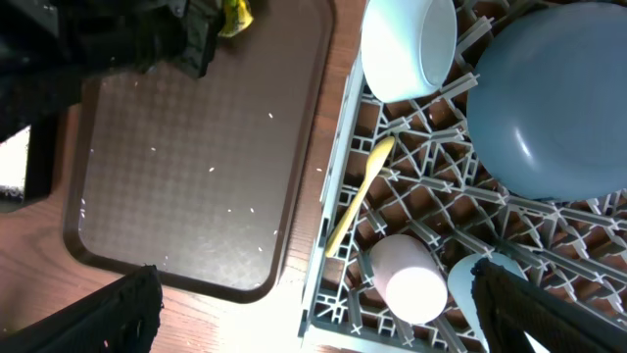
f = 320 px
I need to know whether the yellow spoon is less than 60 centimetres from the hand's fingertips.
Yes.
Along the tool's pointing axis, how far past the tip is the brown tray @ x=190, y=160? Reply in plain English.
Counting only the direction the gripper points, the brown tray @ x=190, y=160 is ahead of the jaw tips by 31 centimetres.
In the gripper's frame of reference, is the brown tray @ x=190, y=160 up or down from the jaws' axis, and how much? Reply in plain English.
For the arm to point straight at the brown tray @ x=190, y=160, its up/down shift in gripper coordinates is 8 centimetres down.
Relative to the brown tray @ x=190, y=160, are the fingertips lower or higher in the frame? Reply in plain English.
In the frame, the fingertips appear lower than the brown tray @ x=190, y=160.
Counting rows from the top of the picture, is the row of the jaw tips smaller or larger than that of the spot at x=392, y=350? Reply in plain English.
The row number is smaller for the jaw tips.
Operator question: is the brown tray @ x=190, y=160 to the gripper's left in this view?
Yes.
